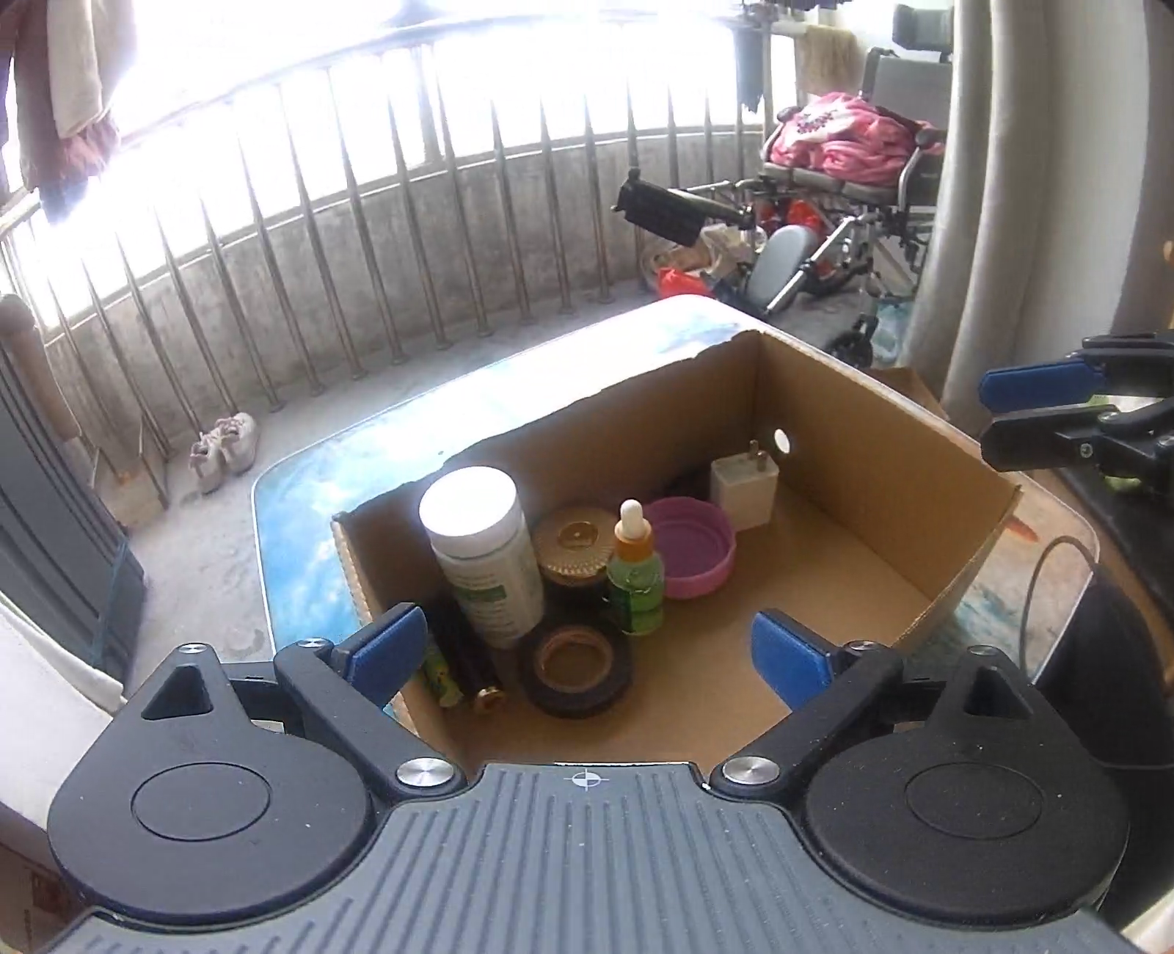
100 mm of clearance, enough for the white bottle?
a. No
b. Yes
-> b
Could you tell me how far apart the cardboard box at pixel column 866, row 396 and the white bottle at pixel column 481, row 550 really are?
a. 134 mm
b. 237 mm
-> b
